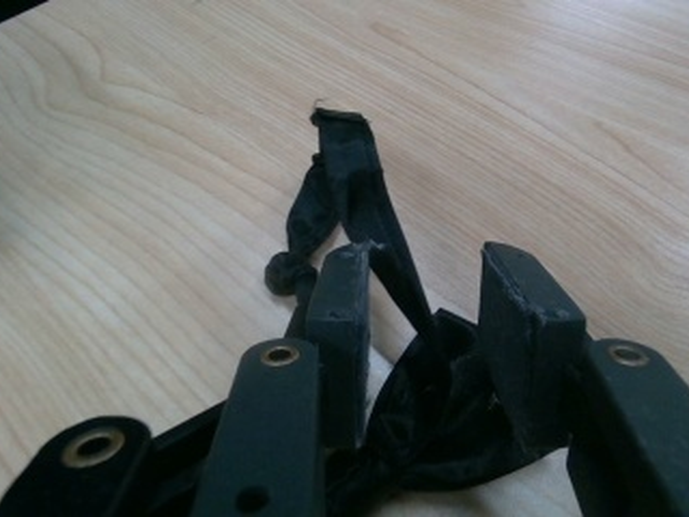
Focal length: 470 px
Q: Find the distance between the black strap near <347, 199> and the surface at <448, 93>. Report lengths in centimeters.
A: around 11.3 cm
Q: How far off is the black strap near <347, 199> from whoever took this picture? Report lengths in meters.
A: around 0.102 m
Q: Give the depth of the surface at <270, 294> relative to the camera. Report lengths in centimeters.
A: around 14.9 cm
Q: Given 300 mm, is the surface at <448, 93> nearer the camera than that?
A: yes
